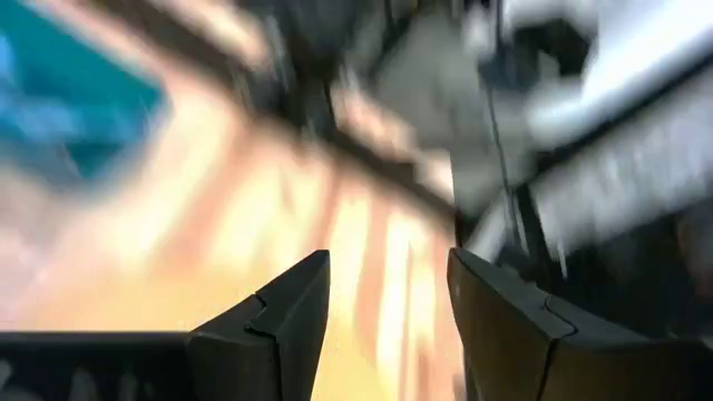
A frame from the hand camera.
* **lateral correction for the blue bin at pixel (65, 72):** Left
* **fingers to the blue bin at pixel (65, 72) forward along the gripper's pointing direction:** 28.8 cm
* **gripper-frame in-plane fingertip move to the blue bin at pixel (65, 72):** 30.9 cm to the left, 5.7 cm up
